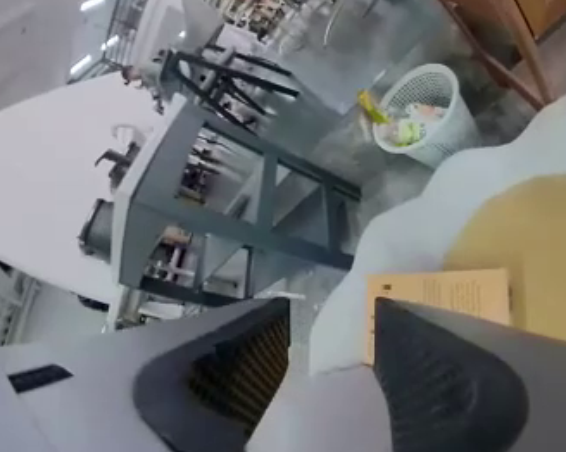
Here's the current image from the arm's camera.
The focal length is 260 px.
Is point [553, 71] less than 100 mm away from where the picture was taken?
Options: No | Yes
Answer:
No
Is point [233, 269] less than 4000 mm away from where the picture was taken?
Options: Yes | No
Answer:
Yes
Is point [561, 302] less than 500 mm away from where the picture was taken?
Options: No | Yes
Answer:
Yes
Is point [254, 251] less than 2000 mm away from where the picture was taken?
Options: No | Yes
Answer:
Yes
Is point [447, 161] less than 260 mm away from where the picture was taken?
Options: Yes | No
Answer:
No
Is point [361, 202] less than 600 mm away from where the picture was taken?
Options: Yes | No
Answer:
No
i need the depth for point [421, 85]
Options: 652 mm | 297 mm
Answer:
652 mm
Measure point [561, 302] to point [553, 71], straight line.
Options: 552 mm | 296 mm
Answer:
552 mm
